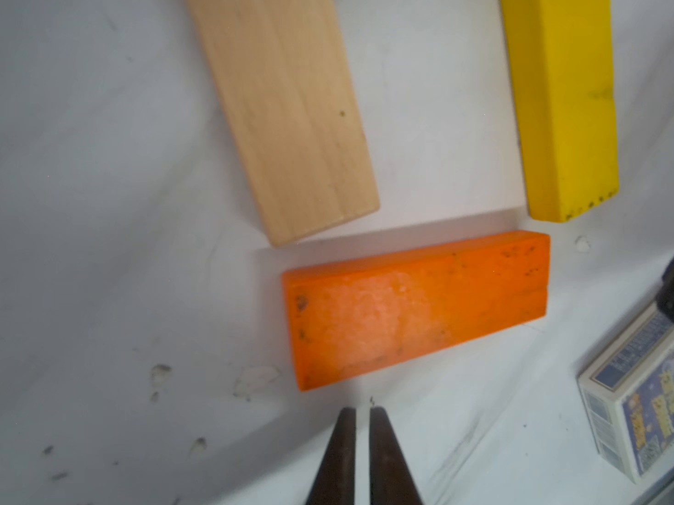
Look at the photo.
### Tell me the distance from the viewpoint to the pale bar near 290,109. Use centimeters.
I'd estimate 6.8 centimeters.

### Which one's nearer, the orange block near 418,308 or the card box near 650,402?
the orange block

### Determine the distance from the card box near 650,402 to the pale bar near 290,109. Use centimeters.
My estimate is 19.2 centimeters.

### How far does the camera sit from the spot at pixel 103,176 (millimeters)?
73 millimeters or so.

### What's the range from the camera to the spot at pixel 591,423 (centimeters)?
That's 14.7 centimeters.

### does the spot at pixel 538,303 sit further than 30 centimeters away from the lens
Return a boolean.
False

